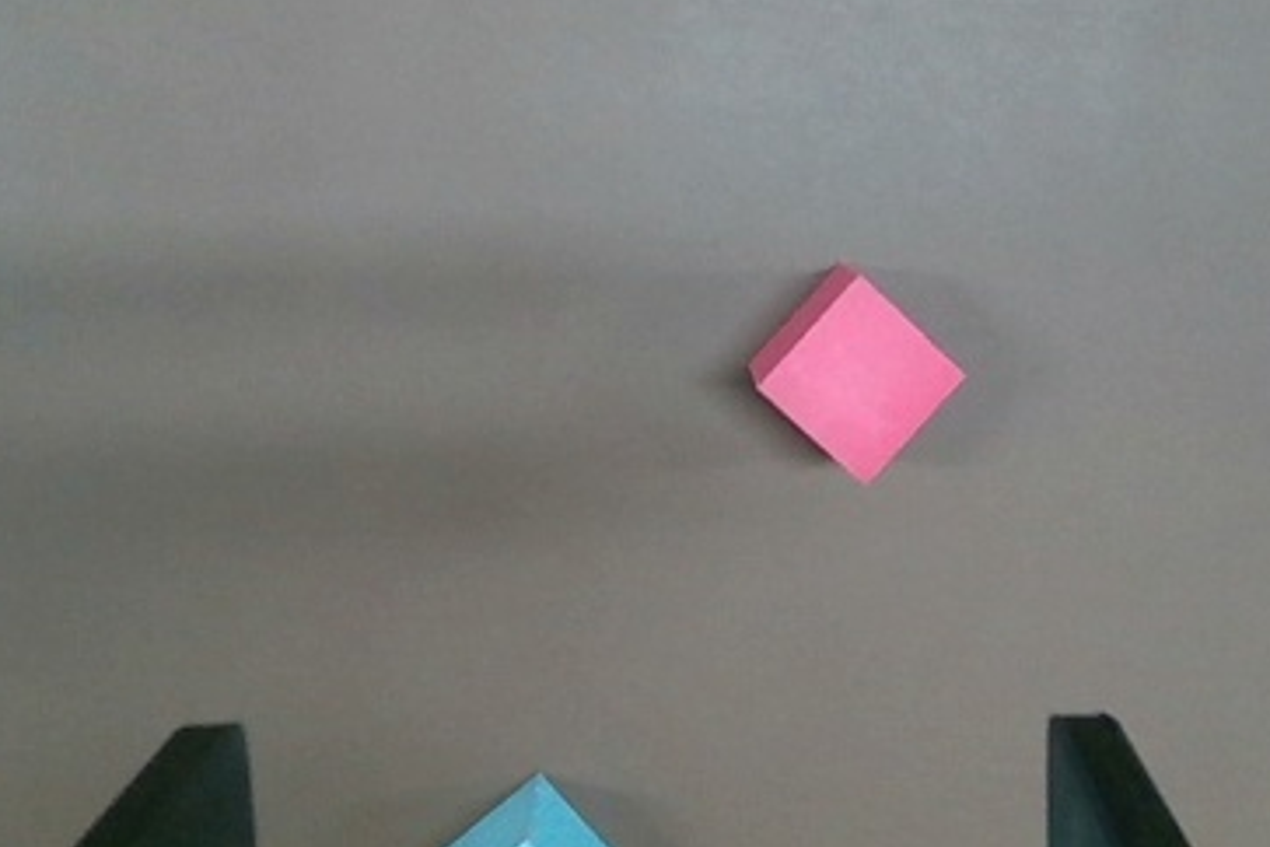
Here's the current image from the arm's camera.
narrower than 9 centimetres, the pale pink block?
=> yes
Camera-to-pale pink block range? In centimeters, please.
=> Somewhere near 52.8 centimetres.
